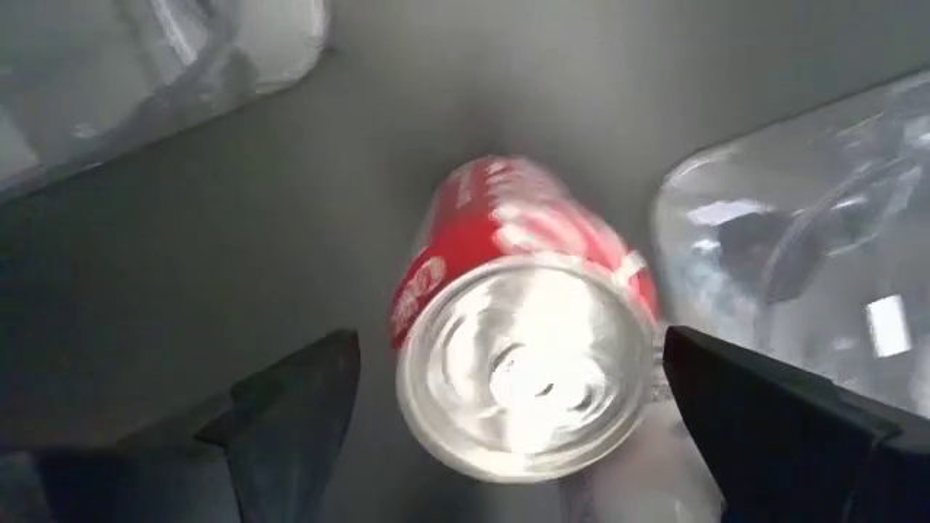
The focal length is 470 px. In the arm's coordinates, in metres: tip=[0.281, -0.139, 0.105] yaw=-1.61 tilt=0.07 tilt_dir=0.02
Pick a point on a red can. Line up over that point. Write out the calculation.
Red can: pixel (512, 254)
Where the gripper would land: (511, 342)
Gap right in the picture ≈ -0.002 m
Gap up in the picture ≈ 0.024 m
Picture right, in the arm's axes = (cos(yaw), sin(yaw)) = (cos(-1.61), sin(-1.61)) = (-0.039, -0.999)
Picture up, in the arm's axes = (-sin(yaw), cos(yaw)) = (0.999, -0.039)
Move = gap right × picture right + gap up × picture up = -0.002 × (-0.039, -0.999) + 0.024 × (0.999, -0.039) = (0.024, 0.001) m
New position = tip + move = (0.281, -0.139) + (0.024, 0.001) = (0.305, -0.138) m
Length of the move = √(0.024² + 0.001²) = 0.024 m
Lined up before moving (within 0.02 m)? 0.024 ≥ 0.02, so no
